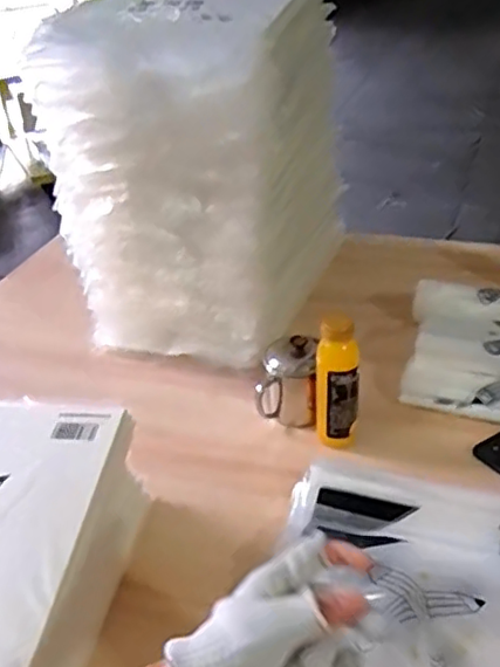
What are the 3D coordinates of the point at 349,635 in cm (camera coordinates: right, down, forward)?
(6.1, 18.5, 41.6)

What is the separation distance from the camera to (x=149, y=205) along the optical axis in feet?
2.90

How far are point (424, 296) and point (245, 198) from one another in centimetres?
35.0

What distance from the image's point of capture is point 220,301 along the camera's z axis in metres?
0.96

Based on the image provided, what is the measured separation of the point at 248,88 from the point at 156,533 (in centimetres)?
50.5

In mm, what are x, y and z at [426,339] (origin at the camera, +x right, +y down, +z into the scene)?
(237, 10, 949)

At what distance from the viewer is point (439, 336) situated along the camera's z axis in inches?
37.12

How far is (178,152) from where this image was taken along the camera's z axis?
826 millimetres

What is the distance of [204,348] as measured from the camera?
102.4 centimetres

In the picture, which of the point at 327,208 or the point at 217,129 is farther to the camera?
the point at 327,208

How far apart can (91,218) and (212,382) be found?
29.1 cm

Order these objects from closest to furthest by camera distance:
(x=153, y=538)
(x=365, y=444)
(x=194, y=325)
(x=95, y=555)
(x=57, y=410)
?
(x=95, y=555) → (x=57, y=410) → (x=153, y=538) → (x=365, y=444) → (x=194, y=325)

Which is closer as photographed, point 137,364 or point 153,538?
point 153,538

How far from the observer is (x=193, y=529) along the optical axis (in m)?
0.80

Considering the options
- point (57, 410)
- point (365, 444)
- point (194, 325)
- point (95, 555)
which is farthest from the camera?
point (194, 325)

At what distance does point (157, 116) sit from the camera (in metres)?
0.80

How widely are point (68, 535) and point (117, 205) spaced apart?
18.05 inches

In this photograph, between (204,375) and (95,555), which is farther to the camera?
(204,375)

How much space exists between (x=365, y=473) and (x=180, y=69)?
0.49 meters

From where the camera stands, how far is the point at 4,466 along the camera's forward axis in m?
0.65

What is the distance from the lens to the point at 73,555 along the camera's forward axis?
0.56m

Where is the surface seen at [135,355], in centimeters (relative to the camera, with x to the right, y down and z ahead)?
(-17.8, 3.4, 108.3)

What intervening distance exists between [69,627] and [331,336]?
16.27 inches
